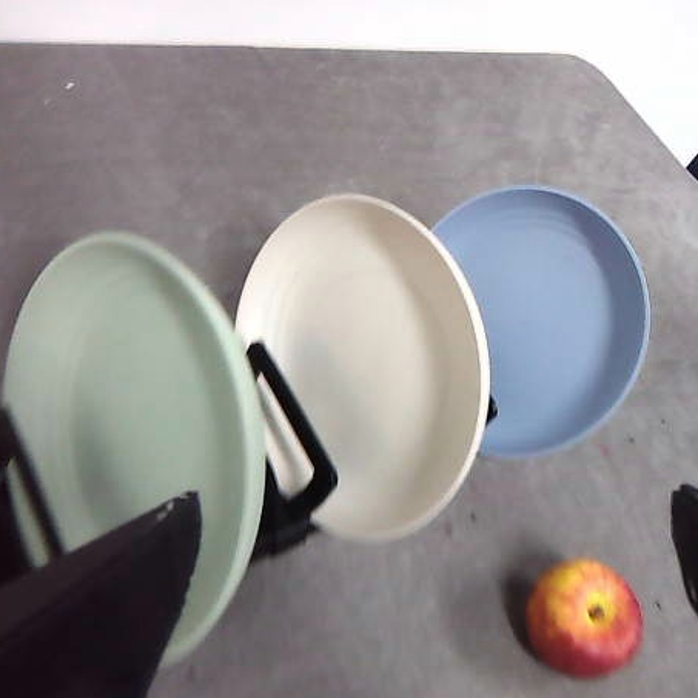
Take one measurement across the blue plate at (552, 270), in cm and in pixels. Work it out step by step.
Real size ~ 18.7 cm
Edges: (525, 187), (578, 437)
Size in pixels = sqrt((578 - 525)**2 + (437 - 187)**2) = 256 px
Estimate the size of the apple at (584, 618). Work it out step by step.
Real size ~ 7.5 cm
Edges: (526, 618), (641, 618)
Size in pixels = 641 - 526 = 115 px
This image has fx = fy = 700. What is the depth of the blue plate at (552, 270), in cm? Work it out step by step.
Distance = focal length * real size / size in pixels = 700 * 18.7 / 256 = 51.1 cm
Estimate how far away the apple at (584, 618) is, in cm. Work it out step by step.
Distance = focal length * real size / size in pixels = 700 * 7.5 / 115 = 45.7 cm
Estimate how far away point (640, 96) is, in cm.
125.3
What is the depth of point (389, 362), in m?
0.424
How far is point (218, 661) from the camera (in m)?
0.395
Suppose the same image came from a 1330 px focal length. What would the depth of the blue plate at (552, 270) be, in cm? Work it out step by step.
Distance = focal length * real size / size in pixels = 1330 * 18.7 / 256 = 97.2 cm
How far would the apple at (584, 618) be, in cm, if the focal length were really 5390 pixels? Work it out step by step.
Distance = focal length * real size / size in pixels = 5390 * 7.5 / 115 = 351.5 cm
